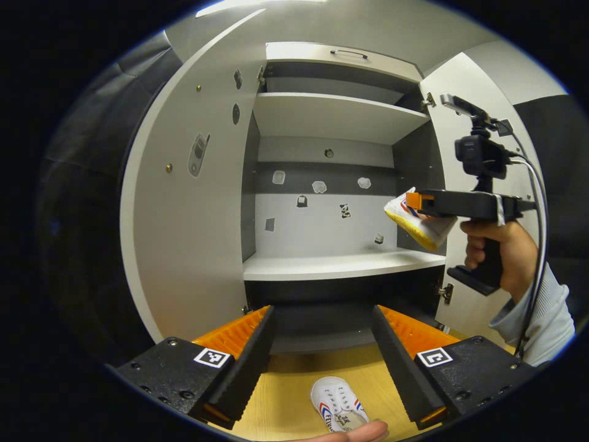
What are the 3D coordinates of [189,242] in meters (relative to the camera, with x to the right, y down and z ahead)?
(-0.101, 0.023, 0.167)

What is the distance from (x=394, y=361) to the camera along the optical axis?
2.80 inches

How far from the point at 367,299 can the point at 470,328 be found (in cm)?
35.4

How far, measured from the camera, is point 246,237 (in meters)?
0.515

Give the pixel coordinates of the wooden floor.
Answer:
(287, 393)

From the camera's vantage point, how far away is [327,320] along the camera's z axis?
449 millimetres

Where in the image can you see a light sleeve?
(545, 319)

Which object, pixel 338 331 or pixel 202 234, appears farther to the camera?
pixel 338 331

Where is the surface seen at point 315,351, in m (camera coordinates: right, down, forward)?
(0.031, 0.305, 0.319)

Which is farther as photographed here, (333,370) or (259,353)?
(333,370)

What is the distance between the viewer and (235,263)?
0.319 m

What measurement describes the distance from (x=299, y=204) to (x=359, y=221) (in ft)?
0.740

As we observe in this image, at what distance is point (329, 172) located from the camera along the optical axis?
0.664 metres

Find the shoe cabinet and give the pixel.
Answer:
(324, 183)

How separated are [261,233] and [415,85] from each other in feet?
2.571

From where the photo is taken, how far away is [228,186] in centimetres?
28.6

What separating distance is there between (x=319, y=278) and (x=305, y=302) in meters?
0.268

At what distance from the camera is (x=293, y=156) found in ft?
2.155

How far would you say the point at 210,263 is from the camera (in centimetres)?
21.1

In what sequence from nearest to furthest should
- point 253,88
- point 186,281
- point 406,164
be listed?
point 186,281, point 253,88, point 406,164
